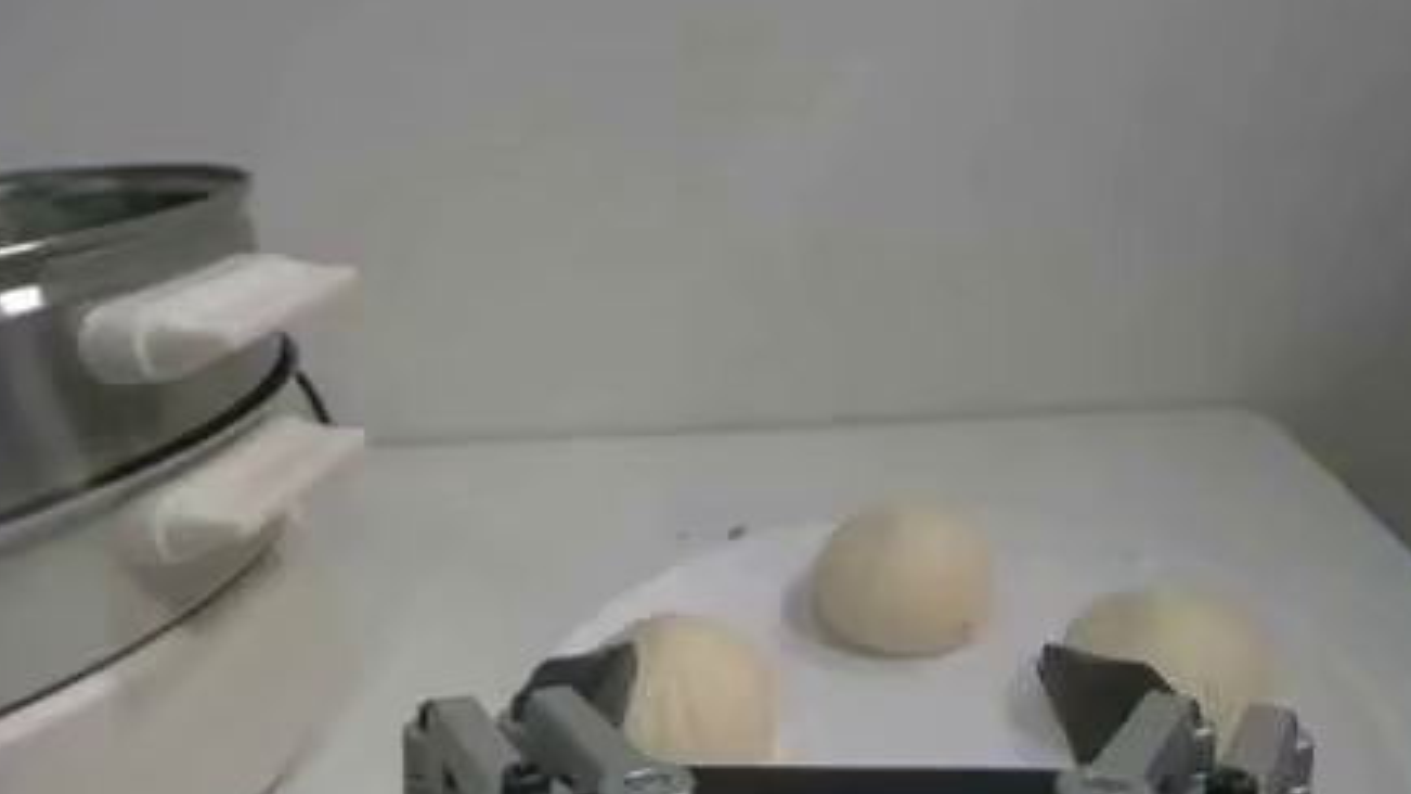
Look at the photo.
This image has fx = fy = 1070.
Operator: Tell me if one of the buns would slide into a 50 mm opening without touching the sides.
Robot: no
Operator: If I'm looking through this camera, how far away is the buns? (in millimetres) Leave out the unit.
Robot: 457
